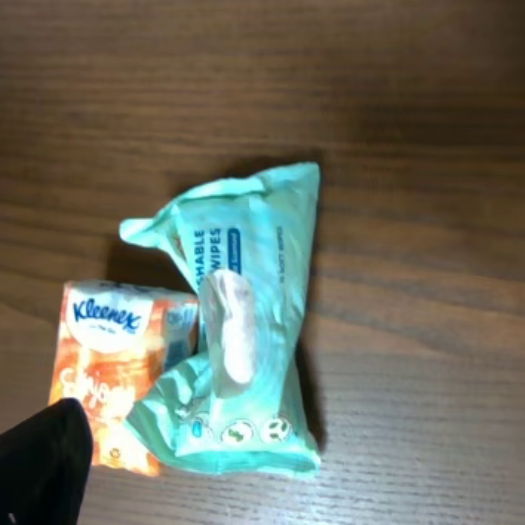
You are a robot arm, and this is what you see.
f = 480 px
- my fingertips and the small orange tissue packet at pixel (128,324), less than 8.4 cm apart? Reply YES or NO.
- NO
- how far in front of the tool tip is the teal plastic wipes packet at pixel (217,420), along the approach
[centimeters] Answer in a sentence.
- The forward offset of the teal plastic wipes packet at pixel (217,420) from the gripper's fingertips along the approach axis is 5.8 cm.
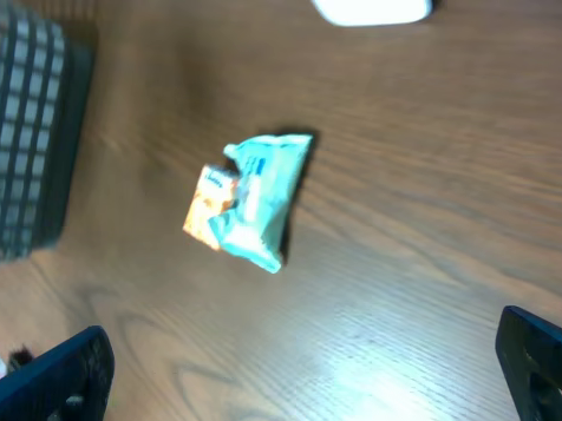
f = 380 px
- my fingertips and the teal wipes packet at pixel (268,157), less than 61 cm apart? Reply YES or NO.
- YES
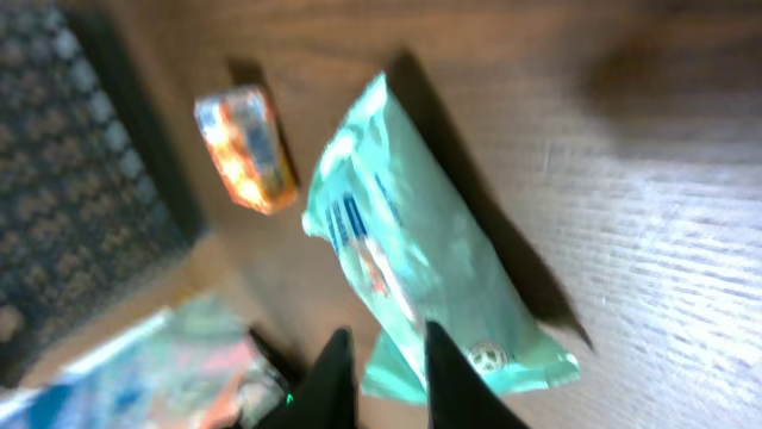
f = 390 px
- my fingertips and the crinkled mint-green wipes pack at pixel (387,212), less than 8 cm apart? Reply YES or NO.
- YES
